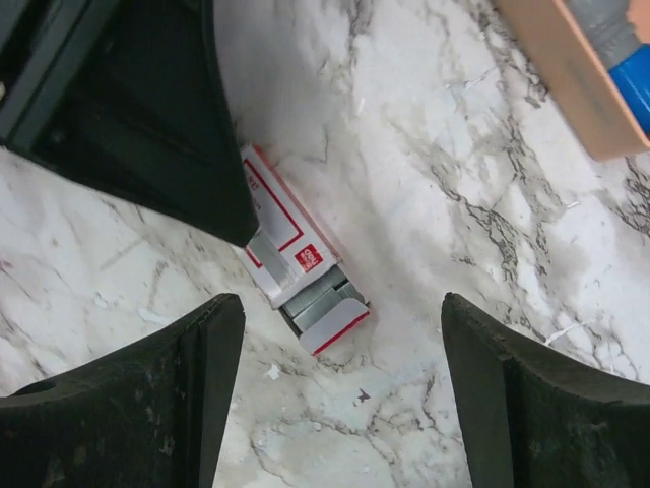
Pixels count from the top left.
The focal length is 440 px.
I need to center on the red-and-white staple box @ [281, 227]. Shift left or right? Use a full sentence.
Relative to my fingers, the red-and-white staple box @ [281, 227] is on my left.
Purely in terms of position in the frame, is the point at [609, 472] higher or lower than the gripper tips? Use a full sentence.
In the frame, the point at [609, 472] appears lower than the gripper tips.
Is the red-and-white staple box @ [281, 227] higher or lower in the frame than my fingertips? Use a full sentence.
In the frame, the red-and-white staple box @ [281, 227] appears higher than the fingertips.
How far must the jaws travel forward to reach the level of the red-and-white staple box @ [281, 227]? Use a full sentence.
For the fingertips to be even with the red-and-white staple box @ [281, 227], the arm must advance 0.053 m.
